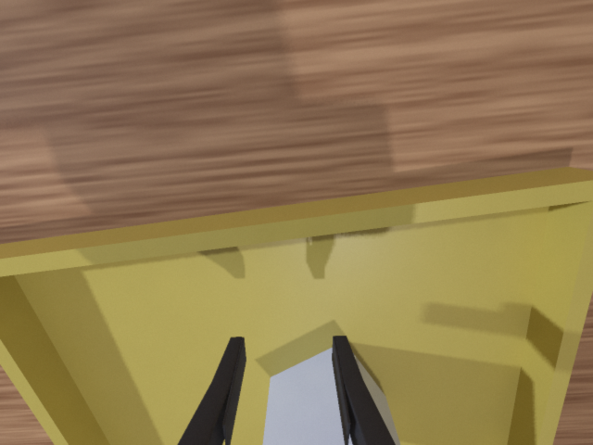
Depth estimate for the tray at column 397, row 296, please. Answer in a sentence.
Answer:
In this image, the depth of the tray at column 397, row 296 is roughly 5.4 in.
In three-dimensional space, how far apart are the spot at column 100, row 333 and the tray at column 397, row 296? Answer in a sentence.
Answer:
A straight line from the spot at column 100, row 333 to the tray at column 397, row 296 would be 6.1 in long.
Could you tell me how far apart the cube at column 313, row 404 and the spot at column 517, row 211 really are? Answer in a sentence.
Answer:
Measured in 3D, the distance from the cube at column 313, row 404 to the spot at column 517, row 211 is 4.9 in.
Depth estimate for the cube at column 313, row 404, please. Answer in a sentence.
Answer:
The cube at column 313, row 404 lies at roughly 5.0 in from the camera.
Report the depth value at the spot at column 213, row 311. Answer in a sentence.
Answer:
The estimated depth of the spot at column 213, row 311 from the camera is 5.6 in.
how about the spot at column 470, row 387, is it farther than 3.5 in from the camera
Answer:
yes
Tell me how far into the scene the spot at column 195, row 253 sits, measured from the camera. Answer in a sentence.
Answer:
The camera depth at the spot at column 195, row 253 is 5.1 in.
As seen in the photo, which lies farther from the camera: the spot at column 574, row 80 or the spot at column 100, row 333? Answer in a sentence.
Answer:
Given the spot at column 574, row 80 and the spot at column 100, row 333, the farther one from the lens is the spot at column 100, row 333.
